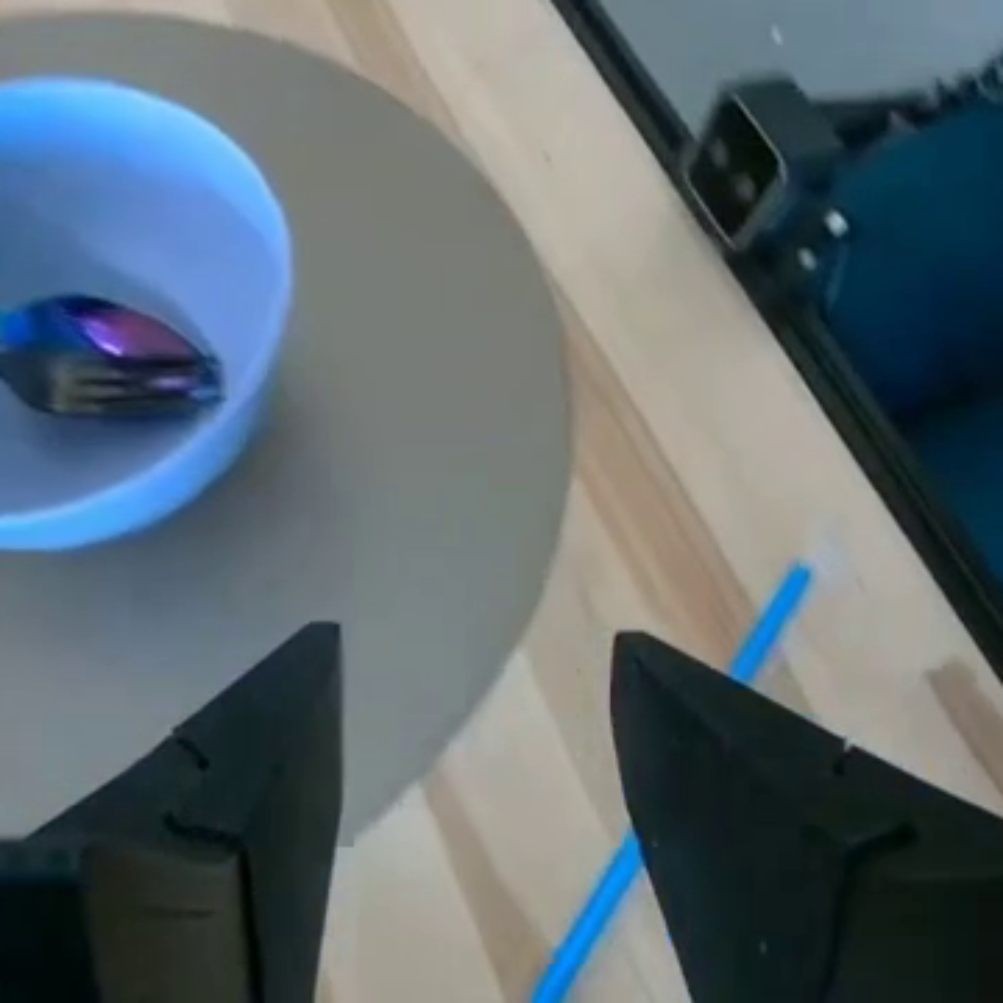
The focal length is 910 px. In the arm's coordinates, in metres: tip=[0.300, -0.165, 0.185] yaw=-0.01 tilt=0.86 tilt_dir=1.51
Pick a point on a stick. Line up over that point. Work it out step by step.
Stick: at (605, 898)
Spot straight below the gripper: (409, 877)
Gap right in the picture ≈ 0.060 m
Gap up in the picture ≈ -0.006 m
Picture right, in the arm's axes = (cos(yaw), sin(yaw)) = (cos(-0.01), sin(-0.01)) = (1.000, -0.010)
Picture up, in the arm's axes = (-sin(yaw), cos(yaw)) = (0.010, 1.000)
Move = gap right * picture right + gap up * picture up = 0.060 * (1.000, -0.010) + (-0.006) * (0.010, 1.000) = (0.060, -0.007) m
Goal = tip + move = (0.300, -0.165) + (0.060, -0.007) = (0.360, -0.172) m
Length of the move = sqrt(0.060^2 + (-0.007)^2) = 0.060 m
Already lined up (within 0.02 m)? 0.060 >= 0.02, so no
